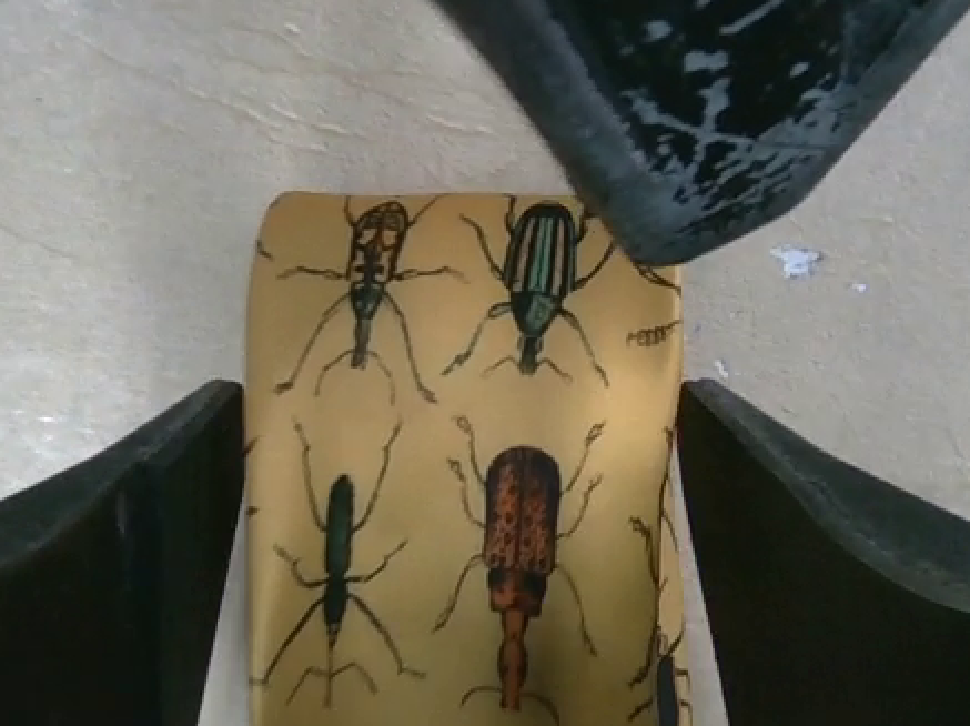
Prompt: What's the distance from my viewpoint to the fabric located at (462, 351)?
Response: Around 114 millimetres

